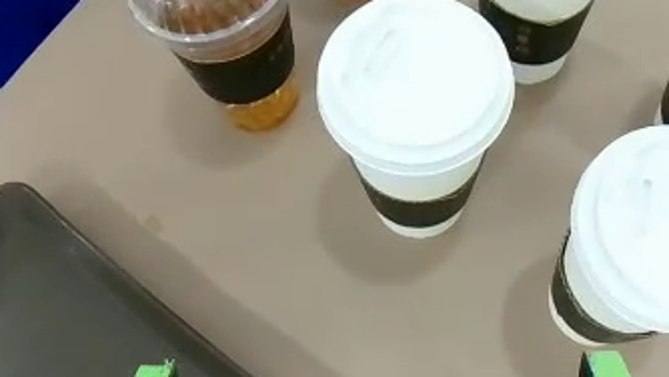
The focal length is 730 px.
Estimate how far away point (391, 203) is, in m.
0.398
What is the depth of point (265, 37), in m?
0.397
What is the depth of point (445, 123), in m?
0.311
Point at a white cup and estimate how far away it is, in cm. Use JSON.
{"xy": [415, 89], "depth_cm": 31.7}
